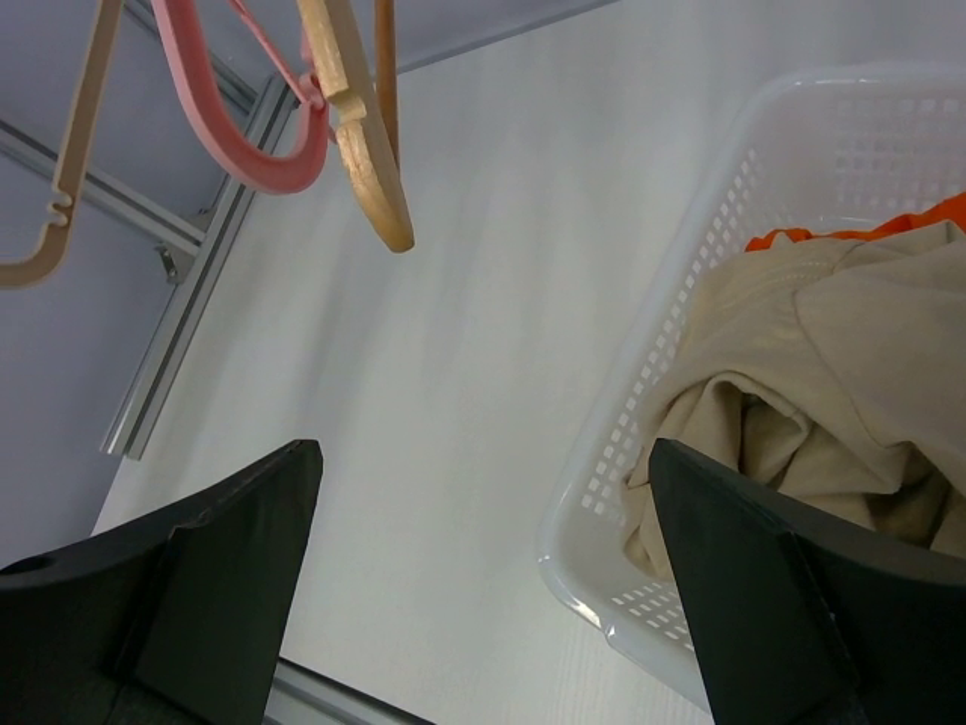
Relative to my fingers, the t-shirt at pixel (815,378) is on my right.
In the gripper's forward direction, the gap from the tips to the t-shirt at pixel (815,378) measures 0.036 meters.
